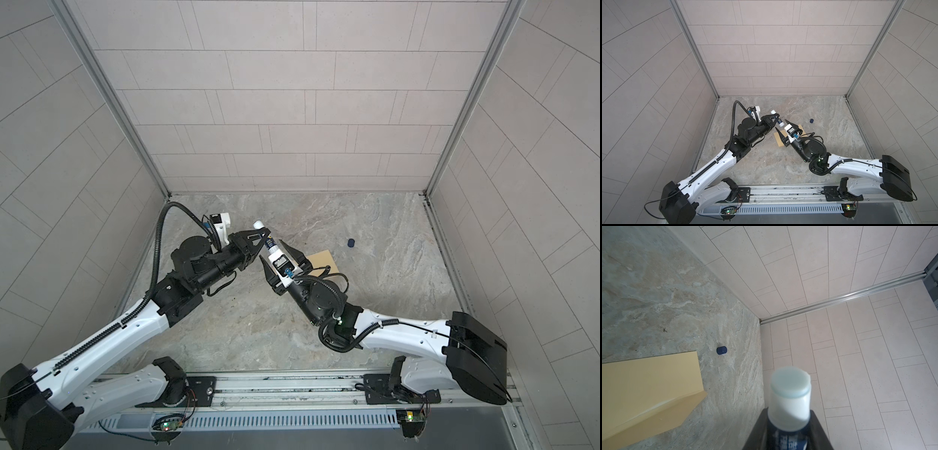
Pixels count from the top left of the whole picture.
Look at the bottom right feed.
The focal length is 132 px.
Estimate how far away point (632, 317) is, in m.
0.27
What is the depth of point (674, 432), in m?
0.29
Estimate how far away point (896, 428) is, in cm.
58.3
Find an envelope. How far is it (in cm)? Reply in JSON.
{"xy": [651, 377], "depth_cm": 27.6}
